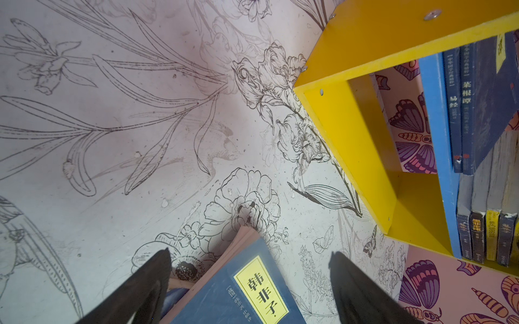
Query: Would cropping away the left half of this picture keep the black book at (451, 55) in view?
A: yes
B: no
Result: A: yes
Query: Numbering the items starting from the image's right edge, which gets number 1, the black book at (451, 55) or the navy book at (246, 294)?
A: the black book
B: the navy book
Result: A: the black book
